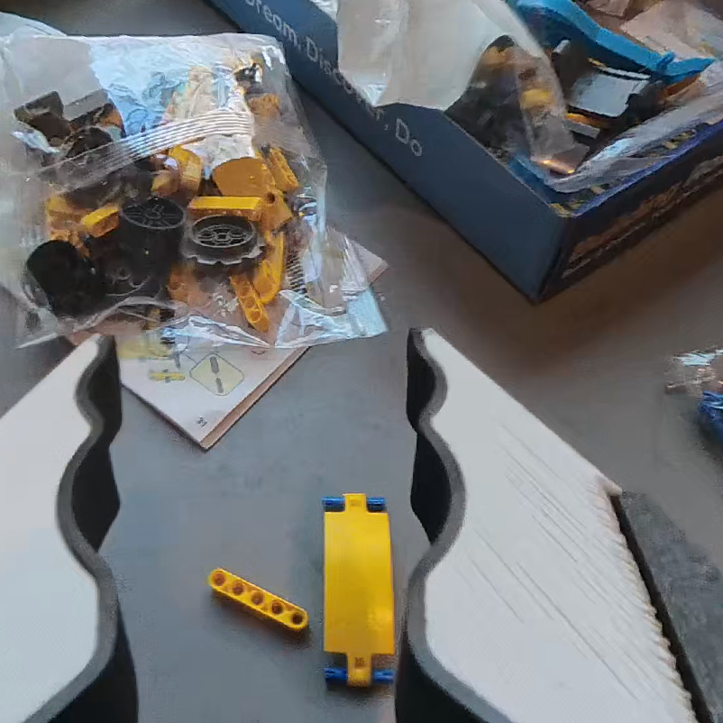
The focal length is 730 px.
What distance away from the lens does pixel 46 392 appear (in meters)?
0.109

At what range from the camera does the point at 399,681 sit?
0.268 feet

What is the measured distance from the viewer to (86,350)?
0.399 feet

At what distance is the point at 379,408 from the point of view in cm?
31.1

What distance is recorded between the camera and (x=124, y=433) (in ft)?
0.973

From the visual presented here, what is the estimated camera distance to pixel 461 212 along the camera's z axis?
350mm

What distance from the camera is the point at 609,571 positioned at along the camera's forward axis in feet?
0.280
